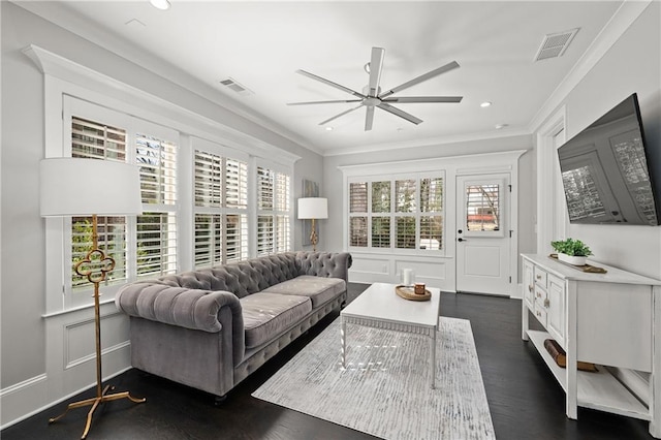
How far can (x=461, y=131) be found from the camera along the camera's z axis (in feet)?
15.8

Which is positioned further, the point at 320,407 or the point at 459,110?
the point at 459,110

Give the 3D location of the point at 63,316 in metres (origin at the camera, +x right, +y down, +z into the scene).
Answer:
(-1.89, 0.68, 2.05)

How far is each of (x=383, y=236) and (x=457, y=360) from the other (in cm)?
318

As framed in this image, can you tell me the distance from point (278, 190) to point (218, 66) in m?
2.15

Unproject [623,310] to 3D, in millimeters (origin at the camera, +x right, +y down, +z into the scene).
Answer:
(1736, 536, 1714)

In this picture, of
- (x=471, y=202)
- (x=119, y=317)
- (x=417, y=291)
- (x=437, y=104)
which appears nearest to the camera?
(x=119, y=317)

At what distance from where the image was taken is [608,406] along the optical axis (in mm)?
1775

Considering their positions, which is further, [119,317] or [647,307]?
[119,317]

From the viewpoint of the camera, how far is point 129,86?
8.03 feet

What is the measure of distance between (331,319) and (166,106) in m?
2.96

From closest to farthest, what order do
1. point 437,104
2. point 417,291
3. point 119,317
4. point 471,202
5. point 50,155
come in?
1. point 50,155
2. point 119,317
3. point 417,291
4. point 437,104
5. point 471,202

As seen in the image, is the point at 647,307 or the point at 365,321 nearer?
the point at 647,307

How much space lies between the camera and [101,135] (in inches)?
90.0

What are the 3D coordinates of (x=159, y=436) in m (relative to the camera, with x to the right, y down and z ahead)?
(-1.00, 1.26, 1.69)

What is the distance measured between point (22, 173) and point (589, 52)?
4408mm

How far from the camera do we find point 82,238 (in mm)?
2152

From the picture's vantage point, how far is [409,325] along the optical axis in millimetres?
2234

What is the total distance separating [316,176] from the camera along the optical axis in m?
5.88

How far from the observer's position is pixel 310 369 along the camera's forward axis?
2.43 m

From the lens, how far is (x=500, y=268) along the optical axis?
15.6ft

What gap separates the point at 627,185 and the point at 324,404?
8.15 ft

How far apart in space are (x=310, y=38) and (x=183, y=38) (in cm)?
102
